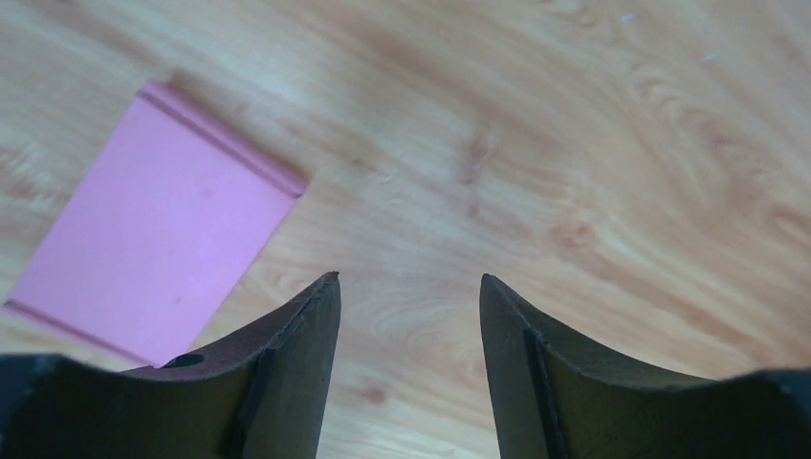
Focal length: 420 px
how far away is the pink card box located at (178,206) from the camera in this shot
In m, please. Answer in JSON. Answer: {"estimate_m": 0.198}
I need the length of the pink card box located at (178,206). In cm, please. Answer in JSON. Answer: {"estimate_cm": 12.8}
